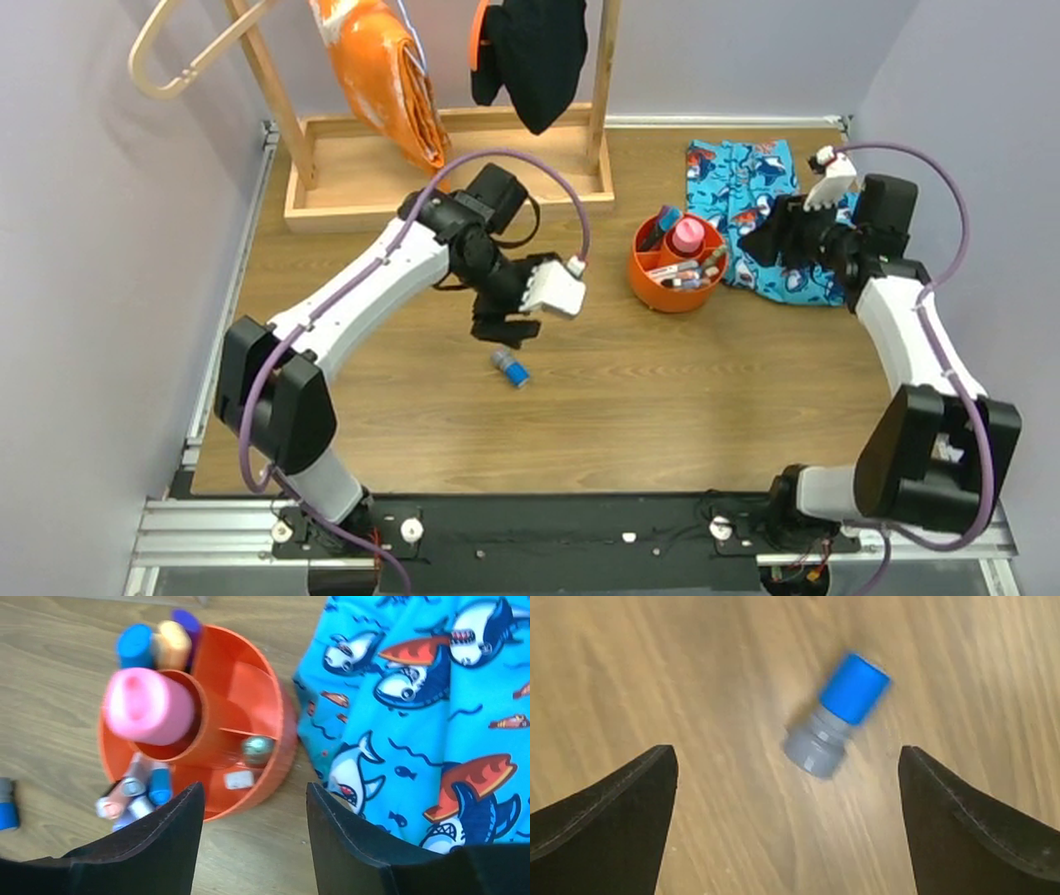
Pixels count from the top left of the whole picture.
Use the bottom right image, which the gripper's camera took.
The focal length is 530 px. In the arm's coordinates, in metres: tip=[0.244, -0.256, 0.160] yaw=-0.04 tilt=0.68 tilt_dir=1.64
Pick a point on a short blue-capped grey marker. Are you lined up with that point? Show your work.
Short blue-capped grey marker: pixel (839, 713)
Where the gripper would land, going straight down: (822, 673)
Gap right in the picture ~ 0.011 m
Gap up in the picture ~ -0.016 m
Picture right, in the arm's axes = (cos(yaw), sin(yaw)) = (cos(-0.04), sin(-0.04)) = (0.999, -0.040)
Picture up, in the arm's axes = (-sin(yaw), cos(yaw)) = (0.040, 0.999)
Move = gap right * picture right + gap up * picture up = 0.011 * (0.999, -0.040) + (-0.016) * (0.040, 0.999) = (0.010, -0.016) m
Goal = tip + move = (0.244, -0.256) + (0.010, -0.016) = (0.254, -0.272) m
Length of the move = sqrt(0.010**2 + (-0.016)**2) = 0.019 m
Lined up (within 0.02 m)? 0.019 < 0.02, so yes
